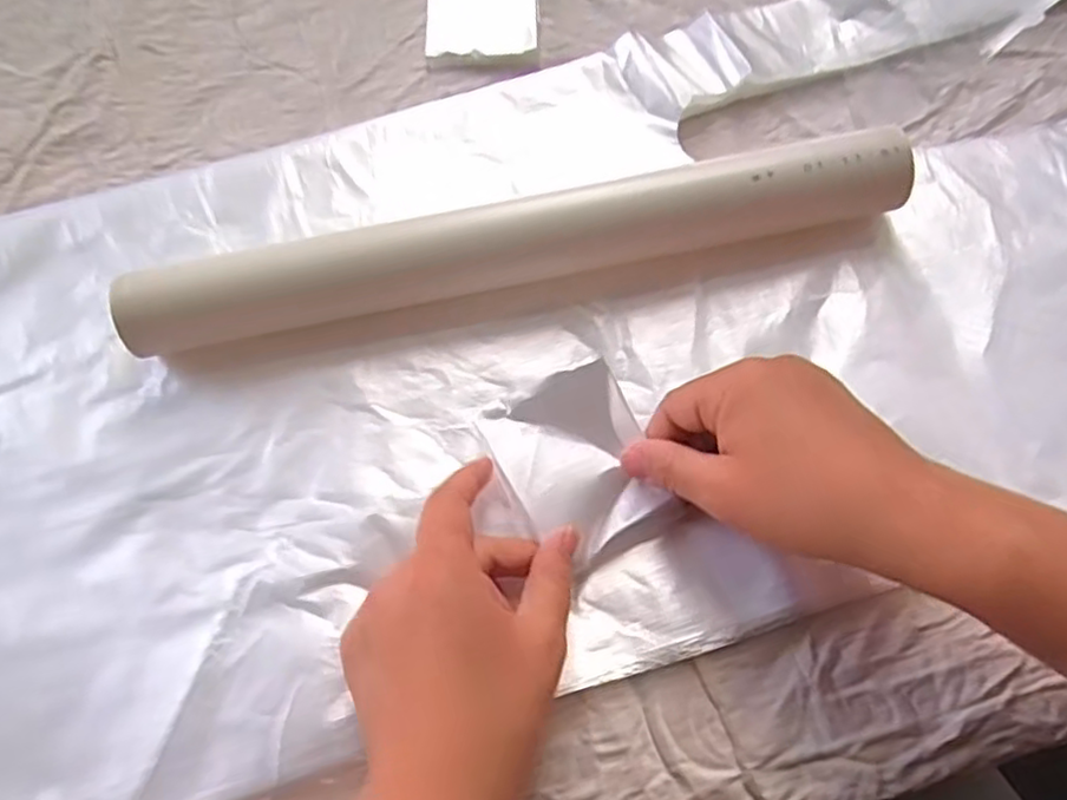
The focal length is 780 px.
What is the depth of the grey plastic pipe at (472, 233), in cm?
36.2
